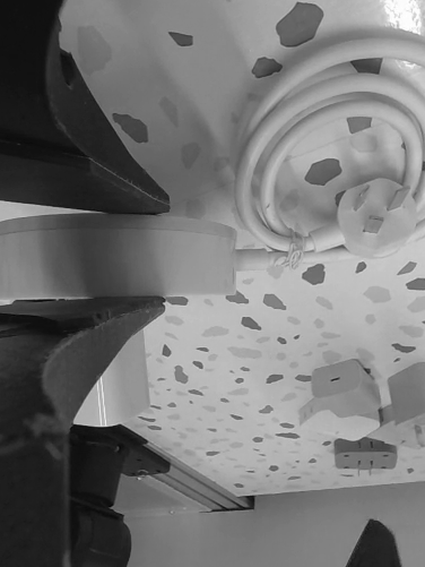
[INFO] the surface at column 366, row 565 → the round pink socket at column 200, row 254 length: 196 millimetres
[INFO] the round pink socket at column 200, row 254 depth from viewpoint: 154 millimetres
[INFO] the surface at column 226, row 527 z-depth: 684 millimetres
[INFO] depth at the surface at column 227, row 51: 180 millimetres
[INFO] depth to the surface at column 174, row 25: 175 millimetres
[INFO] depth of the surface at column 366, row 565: 229 millimetres
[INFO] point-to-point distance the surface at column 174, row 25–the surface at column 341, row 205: 105 millimetres
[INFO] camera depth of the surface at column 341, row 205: 203 millimetres
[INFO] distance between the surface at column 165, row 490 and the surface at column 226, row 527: 129 millimetres
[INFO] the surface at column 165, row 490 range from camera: 640 millimetres
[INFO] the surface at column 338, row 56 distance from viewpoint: 169 millimetres
